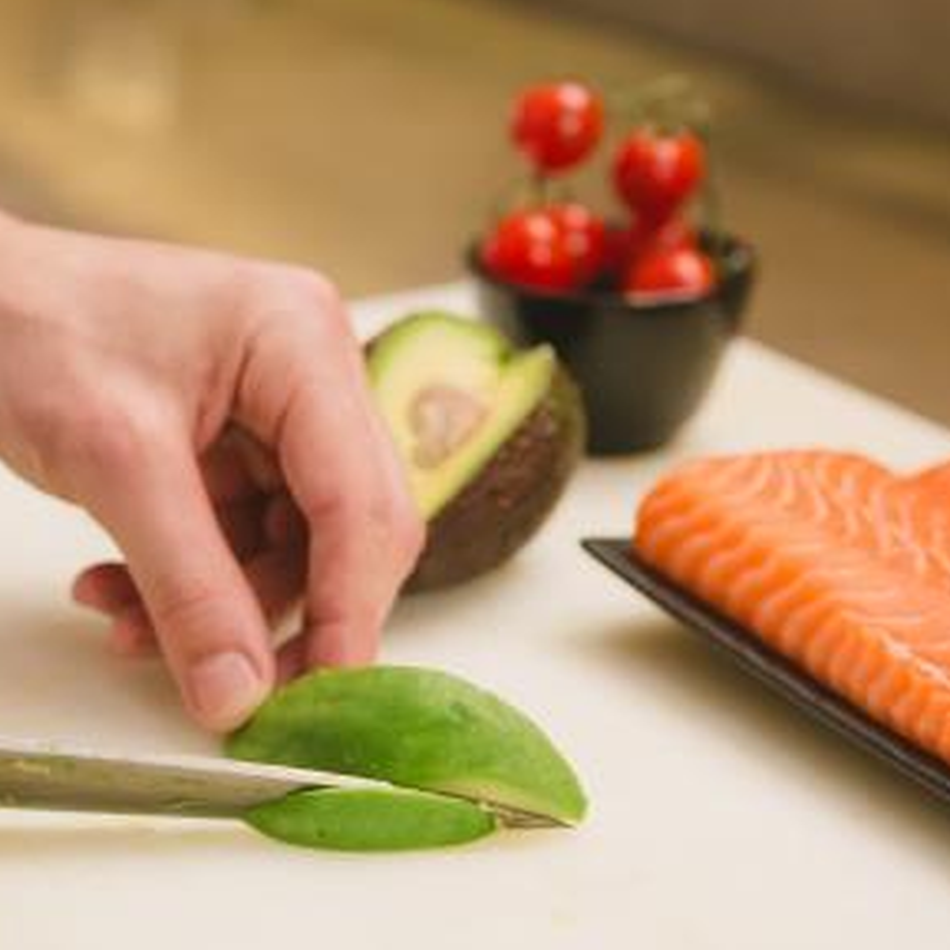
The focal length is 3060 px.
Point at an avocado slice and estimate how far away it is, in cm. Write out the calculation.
Pixel: (410, 750)
Opposite edges: (239, 730), (575, 776)
Apparent span = sqrt((575 - 239)^2 + (776 - 730)^2) = 339 px
Actual span: about 8.6 cm
Depth = focal length * actual span / apparent span = 3060 * 8.6 / 339 = 77.6 cm
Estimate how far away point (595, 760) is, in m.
0.818
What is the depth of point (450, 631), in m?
0.881
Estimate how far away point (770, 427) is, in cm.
103.9
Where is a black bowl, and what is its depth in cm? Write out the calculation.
Pixel: (631, 344)
Opposite edges: (483, 315), (724, 348)
Apparent span = sqrt((724 - 483)^2 + (348 - 315)^2) = 243 px
Actual span: about 7.9 cm
Depth = focal length * actual span / apparent span = 3060 * 7.9 / 243 = 99.5 cm
